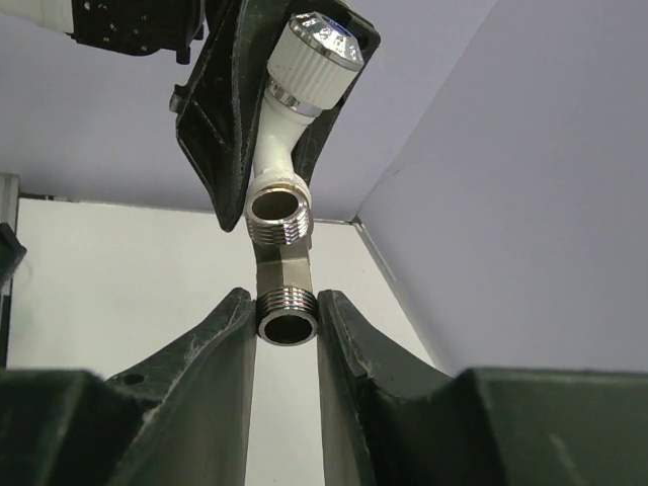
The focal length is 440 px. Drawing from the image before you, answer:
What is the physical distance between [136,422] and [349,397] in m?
0.038

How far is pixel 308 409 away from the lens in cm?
65.5

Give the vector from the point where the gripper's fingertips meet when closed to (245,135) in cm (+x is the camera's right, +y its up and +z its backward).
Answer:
(-2.4, 6.8, -5.3)

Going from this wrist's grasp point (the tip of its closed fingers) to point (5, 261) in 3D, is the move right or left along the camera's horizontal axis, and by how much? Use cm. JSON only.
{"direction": "left", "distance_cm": 34.0}

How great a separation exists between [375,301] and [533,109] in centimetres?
45.0

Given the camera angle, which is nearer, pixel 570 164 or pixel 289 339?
pixel 289 339

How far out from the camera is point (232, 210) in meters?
0.203

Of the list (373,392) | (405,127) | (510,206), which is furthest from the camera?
(405,127)

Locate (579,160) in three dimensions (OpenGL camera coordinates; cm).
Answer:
(38.7, 12.6, -68.6)

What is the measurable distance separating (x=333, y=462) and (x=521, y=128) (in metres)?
0.784

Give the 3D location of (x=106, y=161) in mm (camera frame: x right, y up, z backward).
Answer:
(-385, 144, -745)

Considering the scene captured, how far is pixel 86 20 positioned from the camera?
0.276 metres

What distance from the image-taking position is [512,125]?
0.776m

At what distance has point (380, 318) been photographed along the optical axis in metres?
0.879

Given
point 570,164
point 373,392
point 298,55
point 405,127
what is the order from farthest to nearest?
point 405,127 → point 570,164 → point 298,55 → point 373,392

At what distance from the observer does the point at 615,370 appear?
2.108 feet

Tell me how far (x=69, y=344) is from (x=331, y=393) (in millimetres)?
577

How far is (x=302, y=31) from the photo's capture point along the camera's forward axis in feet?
0.592

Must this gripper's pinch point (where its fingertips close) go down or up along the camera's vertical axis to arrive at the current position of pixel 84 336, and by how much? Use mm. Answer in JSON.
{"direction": "down", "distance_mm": 110}

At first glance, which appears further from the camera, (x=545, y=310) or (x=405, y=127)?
(x=405, y=127)

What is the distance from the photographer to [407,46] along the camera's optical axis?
31.78 inches

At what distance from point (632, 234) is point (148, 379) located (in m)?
0.720

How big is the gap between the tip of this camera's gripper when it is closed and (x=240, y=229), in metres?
0.744

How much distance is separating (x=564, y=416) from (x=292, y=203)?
140mm

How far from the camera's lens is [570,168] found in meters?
0.697

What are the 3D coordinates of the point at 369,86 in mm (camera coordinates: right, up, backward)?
(85, 300, -842)
